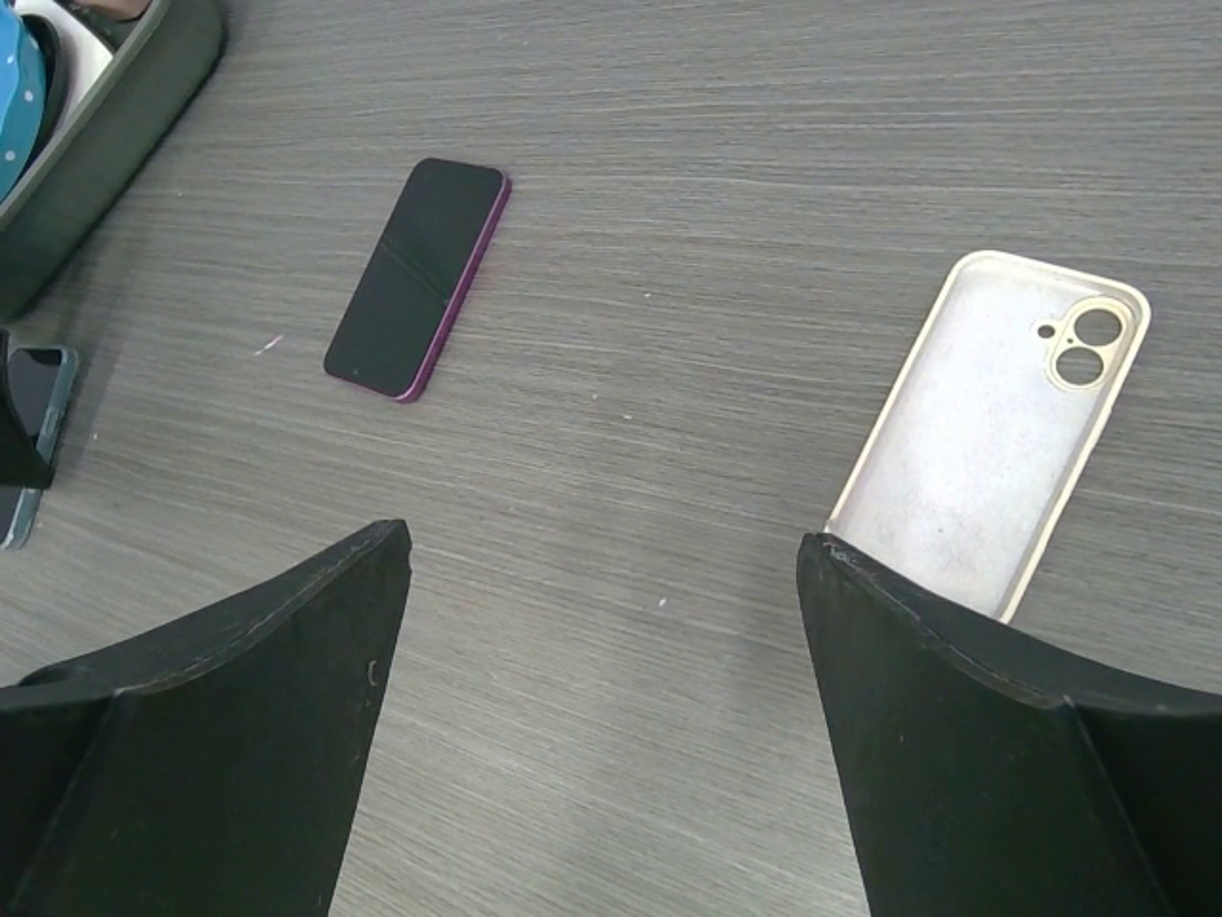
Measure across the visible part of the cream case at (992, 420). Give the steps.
Actual size ≈ 7.7 cm
Edges: (899, 376), (1085, 465)
Apparent size = √((1085 − 899)² + (465 − 376)²) = 206 px
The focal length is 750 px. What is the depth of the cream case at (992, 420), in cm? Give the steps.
Depth = focal length × actual size / apparent size = 750 × 7.7 / 206 = 28.0 cm
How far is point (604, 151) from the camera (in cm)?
41.0
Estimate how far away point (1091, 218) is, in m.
0.308
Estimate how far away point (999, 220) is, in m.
0.321
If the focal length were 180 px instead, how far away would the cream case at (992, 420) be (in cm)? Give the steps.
Depth = focal length × actual size / apparent size = 180 × 7.7 / 206 = 6.7 cm
